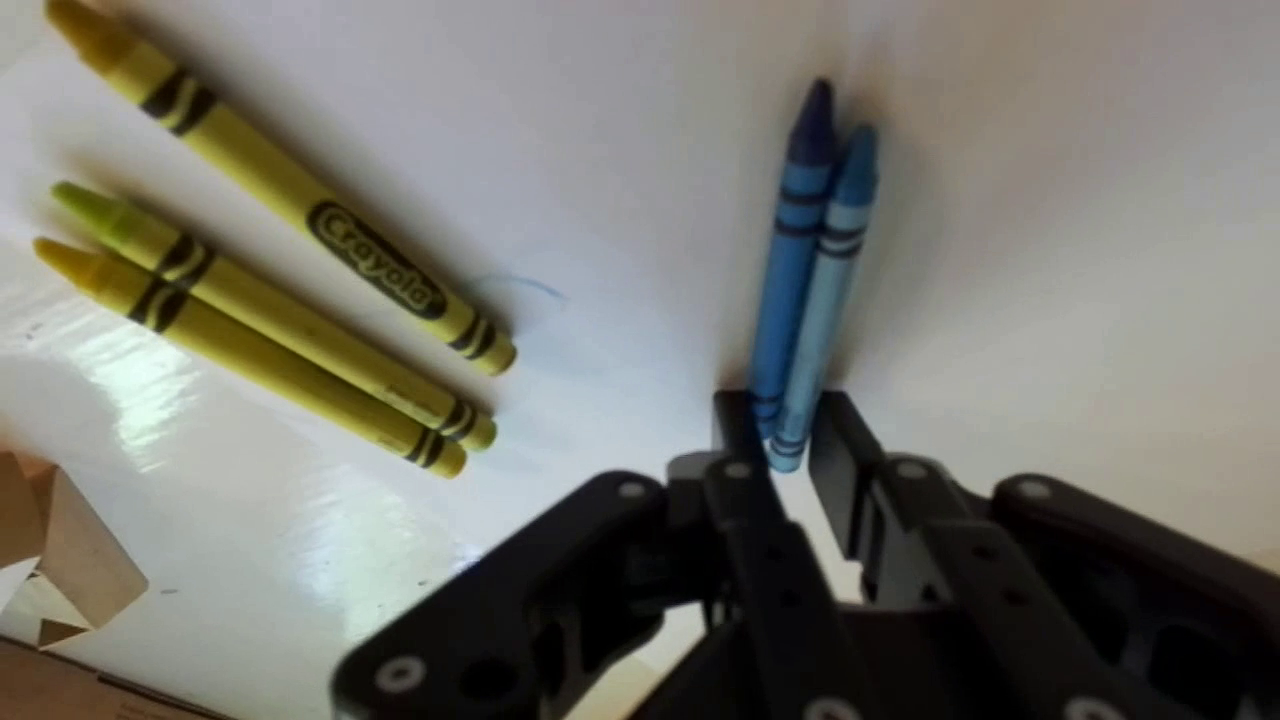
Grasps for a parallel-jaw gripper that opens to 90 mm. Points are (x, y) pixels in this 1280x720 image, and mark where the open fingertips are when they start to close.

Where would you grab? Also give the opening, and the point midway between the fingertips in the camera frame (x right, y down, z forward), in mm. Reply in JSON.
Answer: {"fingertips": [[701, 276], [896, 274]], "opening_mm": 38, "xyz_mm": [30, -17, 141]}

